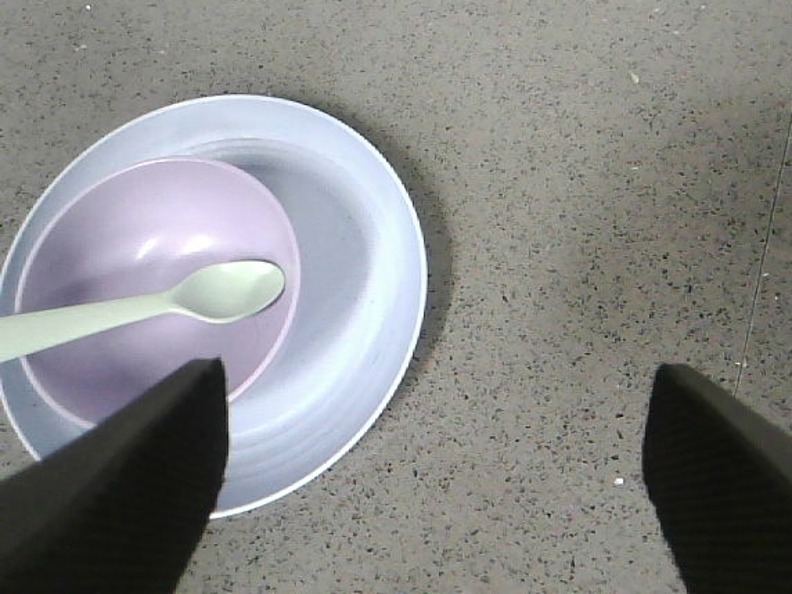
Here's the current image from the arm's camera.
When the plate at (334,375) and the bowl at (164,219) are compared, the object farther from the robot's fingertips is the bowl.
From the bowl at (164,219), the spot where the mint-green spoon at (226,292) is lies, in the camera's frame, 1.6 inches right, 1.6 inches down and 0.8 inches back.
